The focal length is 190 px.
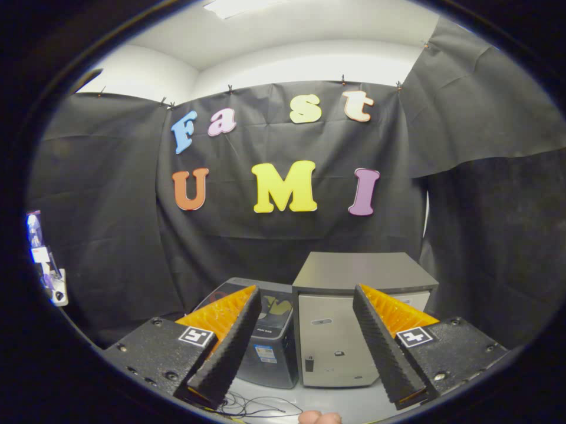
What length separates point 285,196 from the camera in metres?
0.459

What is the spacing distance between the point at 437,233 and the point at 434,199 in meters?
0.111

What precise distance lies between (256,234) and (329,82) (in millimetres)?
524

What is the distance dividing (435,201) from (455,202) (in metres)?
0.064

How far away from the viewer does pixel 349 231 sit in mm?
438

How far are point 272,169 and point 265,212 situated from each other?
124 mm

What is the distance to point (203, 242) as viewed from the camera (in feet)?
1.734

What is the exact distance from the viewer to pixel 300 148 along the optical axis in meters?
0.453

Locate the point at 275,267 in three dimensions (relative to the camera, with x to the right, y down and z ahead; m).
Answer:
(-0.023, 0.168, 0.483)

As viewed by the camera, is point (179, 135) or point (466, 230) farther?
point (179, 135)

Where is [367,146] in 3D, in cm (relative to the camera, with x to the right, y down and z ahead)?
(21.0, -19.5, 42.7)

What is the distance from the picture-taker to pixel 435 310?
39.2 cm

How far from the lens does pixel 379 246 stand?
426 millimetres

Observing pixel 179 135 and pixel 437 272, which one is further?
pixel 179 135

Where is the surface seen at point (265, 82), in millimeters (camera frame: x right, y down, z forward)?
(-73, -447, 438)

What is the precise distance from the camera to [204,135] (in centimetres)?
50.1

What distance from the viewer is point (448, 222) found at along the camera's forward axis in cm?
37.4

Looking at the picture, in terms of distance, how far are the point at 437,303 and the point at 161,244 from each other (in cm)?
98.7

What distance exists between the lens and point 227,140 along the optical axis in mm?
475

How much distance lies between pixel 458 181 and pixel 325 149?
0.387 m
